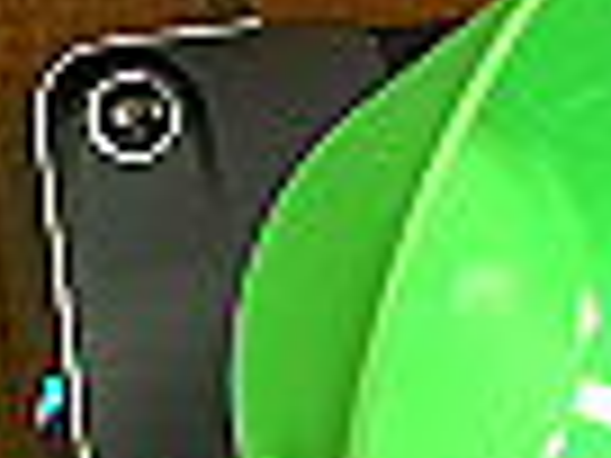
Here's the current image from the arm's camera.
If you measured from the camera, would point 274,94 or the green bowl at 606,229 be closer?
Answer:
the green bowl at 606,229
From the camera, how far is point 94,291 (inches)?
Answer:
17.6 in
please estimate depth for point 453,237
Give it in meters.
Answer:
0.187 m
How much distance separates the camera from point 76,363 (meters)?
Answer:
0.437 m
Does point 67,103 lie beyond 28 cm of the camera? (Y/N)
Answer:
Y
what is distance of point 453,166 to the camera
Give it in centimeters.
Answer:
18.5 cm
